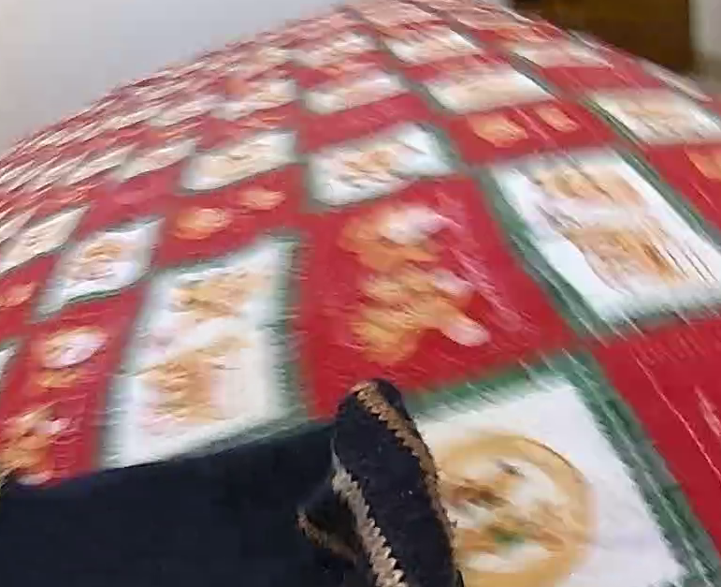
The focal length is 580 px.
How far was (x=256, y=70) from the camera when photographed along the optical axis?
2.170 ft

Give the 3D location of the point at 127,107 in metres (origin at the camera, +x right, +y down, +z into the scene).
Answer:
(-0.354, -0.304, 0.807)

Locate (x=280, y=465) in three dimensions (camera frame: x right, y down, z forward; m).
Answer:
(-0.023, 0.047, 0.153)

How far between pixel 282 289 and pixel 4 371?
0.564 ft

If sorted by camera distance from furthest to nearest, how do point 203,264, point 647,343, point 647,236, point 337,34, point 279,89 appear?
point 337,34
point 279,89
point 203,264
point 647,236
point 647,343

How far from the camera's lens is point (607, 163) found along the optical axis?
272 mm

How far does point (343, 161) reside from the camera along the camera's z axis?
0.342 meters

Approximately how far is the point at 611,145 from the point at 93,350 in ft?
0.943

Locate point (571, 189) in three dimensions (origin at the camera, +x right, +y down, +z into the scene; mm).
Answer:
(98, -53, 257)

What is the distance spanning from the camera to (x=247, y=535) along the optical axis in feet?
0.437

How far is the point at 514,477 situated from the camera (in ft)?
0.474

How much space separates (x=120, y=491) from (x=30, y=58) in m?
1.945

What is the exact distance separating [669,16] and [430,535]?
2.138m

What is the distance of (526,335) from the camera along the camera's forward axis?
186 millimetres

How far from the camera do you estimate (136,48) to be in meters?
1.681

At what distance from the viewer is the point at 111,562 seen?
133 mm

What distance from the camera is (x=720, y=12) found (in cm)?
187.0

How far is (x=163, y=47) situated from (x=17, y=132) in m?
0.559

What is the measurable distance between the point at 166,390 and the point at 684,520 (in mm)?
187

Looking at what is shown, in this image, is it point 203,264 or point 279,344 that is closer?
point 279,344

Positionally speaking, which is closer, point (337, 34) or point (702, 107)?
point (702, 107)

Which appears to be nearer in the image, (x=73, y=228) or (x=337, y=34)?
(x=73, y=228)

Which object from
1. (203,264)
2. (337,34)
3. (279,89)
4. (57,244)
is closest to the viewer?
(203,264)
